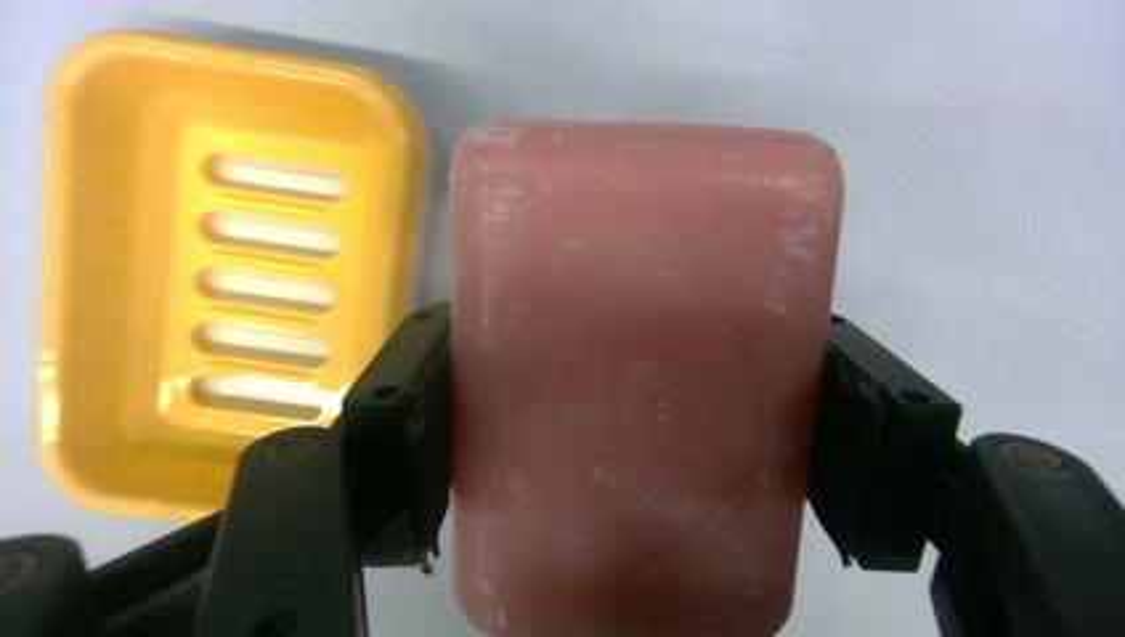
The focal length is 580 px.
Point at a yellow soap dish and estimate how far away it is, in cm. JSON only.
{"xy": [218, 266], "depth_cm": 17.5}
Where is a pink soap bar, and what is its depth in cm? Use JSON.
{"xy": [643, 370], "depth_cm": 7.1}
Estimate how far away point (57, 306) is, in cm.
15.2
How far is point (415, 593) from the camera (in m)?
0.207
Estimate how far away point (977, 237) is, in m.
0.196
